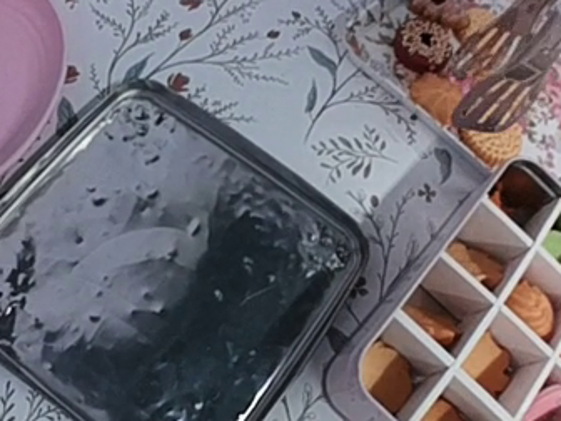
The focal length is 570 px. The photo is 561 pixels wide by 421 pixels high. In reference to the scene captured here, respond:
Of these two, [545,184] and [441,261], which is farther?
[545,184]

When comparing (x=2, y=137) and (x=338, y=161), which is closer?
(x=2, y=137)

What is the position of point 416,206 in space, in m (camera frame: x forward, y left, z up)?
(0.356, -0.087, 0.003)

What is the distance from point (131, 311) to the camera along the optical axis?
0.293 metres

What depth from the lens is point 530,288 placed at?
0.304 metres

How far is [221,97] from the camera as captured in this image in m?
0.360

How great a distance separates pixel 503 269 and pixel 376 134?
121mm

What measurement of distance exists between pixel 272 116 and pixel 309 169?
0.043 meters

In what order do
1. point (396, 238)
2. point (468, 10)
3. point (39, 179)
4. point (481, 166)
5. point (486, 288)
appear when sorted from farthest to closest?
point (468, 10) → point (481, 166) → point (396, 238) → point (39, 179) → point (486, 288)

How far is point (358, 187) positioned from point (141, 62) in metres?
0.163

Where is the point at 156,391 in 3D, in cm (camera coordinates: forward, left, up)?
(27.9, 6.4, -9.3)

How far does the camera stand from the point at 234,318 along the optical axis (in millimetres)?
302

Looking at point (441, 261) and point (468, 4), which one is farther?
point (468, 4)

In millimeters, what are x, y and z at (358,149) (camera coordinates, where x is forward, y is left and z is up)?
(364, -50, 39)

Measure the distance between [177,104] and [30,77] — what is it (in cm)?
9.7

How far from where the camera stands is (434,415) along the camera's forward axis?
290mm

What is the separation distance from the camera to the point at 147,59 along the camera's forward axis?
1.185 ft

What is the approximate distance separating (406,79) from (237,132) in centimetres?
13.5

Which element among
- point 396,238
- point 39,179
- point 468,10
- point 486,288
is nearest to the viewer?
point 486,288

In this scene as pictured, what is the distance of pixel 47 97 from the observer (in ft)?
1.027

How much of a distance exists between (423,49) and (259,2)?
0.403ft

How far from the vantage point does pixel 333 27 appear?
40.3 cm

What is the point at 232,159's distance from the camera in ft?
1.117
